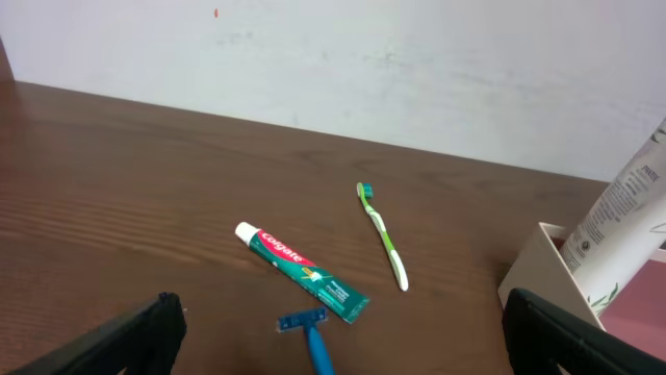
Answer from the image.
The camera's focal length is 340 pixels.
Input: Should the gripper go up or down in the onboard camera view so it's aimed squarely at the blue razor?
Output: Go down to aim at the blue razor.
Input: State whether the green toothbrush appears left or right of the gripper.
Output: Right, I think.
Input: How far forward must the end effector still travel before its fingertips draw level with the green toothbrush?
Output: Still 33.6 cm.
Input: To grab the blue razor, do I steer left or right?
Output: Left, that's it.
